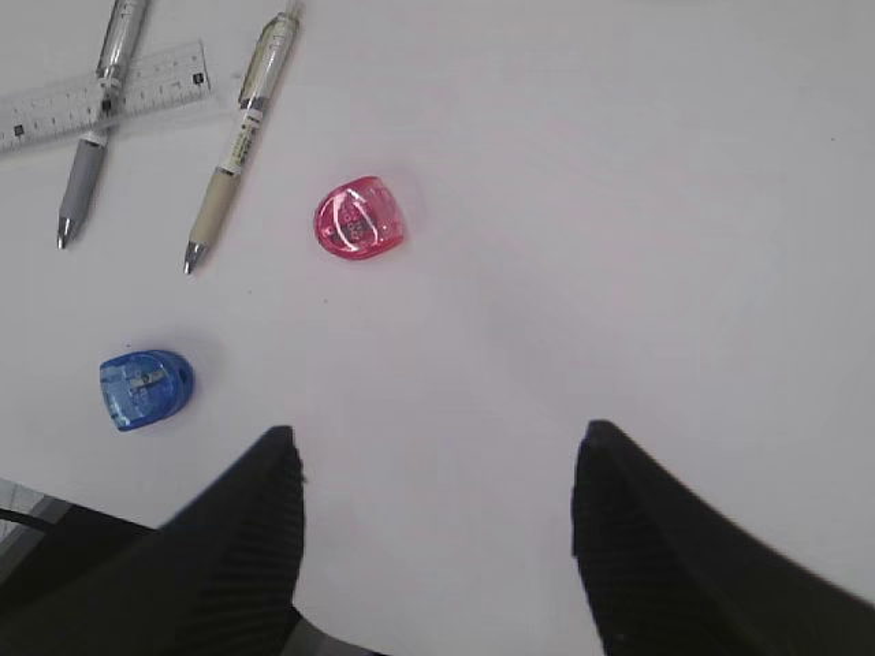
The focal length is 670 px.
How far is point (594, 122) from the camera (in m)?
0.335
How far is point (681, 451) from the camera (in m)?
0.331
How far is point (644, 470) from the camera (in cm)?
9.8
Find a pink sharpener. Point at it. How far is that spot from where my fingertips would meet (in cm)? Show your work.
Where the fingertips would meet: pixel (433, 442), depth ≈ 12.1 cm
Pink sharpener: pixel (361, 217), depth ≈ 32.4 cm
Forward = object depth − fingertip depth = 32.4 − 12.1 = 20.3 cm
Right of the fingertips ≈ -3.7 cm
Down from the fingertips ≈ -6.6 cm
Straight-line distance = √(forward² + right² + down²) = √(20.3² + (-3.7)² + (-6.6)²) = 21.7 cm
